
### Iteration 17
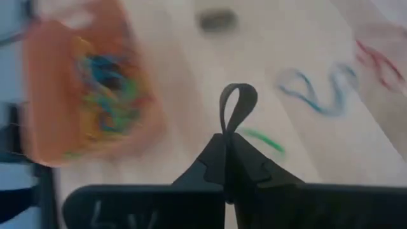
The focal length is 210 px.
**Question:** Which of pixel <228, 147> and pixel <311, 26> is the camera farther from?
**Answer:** pixel <311, 26>


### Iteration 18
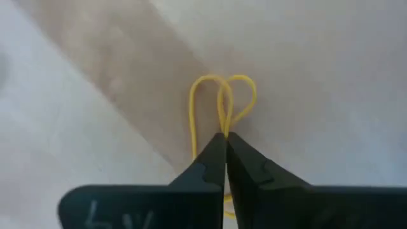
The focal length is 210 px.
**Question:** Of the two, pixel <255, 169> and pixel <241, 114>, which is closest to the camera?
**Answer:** pixel <255, 169>

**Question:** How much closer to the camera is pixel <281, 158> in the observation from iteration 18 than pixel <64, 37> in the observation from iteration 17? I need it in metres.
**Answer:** 0.188 metres

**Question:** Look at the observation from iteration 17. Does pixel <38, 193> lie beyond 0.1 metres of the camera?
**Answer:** yes

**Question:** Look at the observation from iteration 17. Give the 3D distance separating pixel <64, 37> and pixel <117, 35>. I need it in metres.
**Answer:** 0.072 metres

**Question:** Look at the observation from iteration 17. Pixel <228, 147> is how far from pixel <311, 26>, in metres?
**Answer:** 0.295 metres

